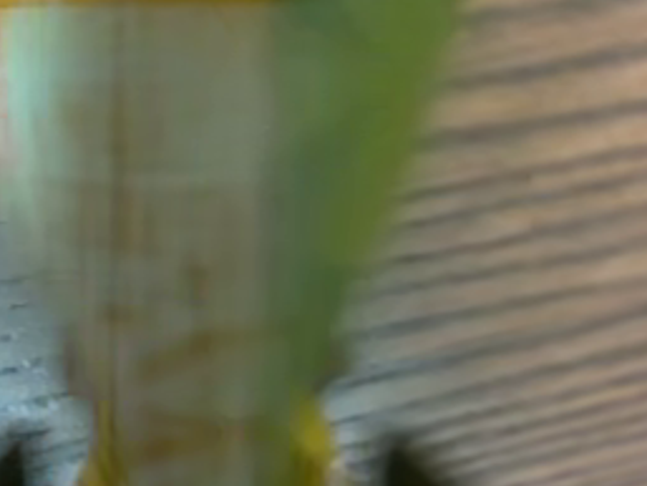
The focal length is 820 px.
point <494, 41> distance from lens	121 mm
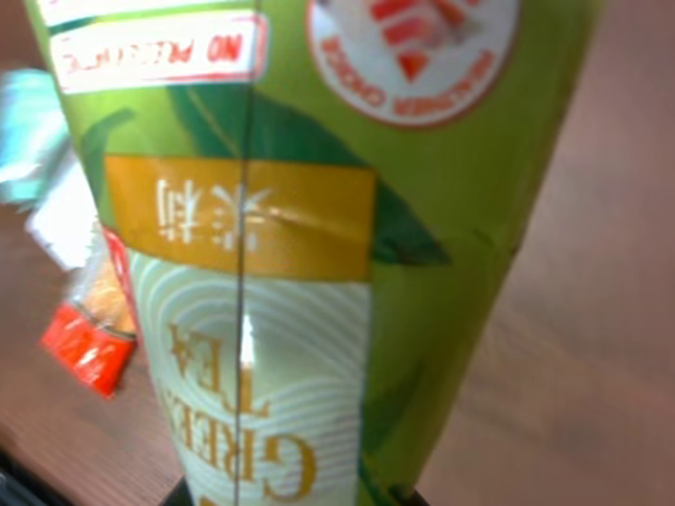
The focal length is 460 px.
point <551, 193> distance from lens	342 mm
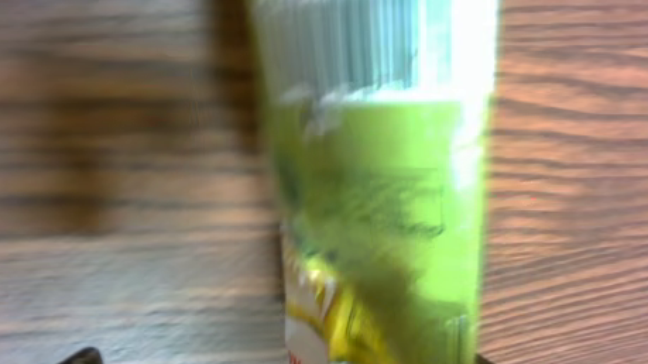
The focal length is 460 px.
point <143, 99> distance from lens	112 mm
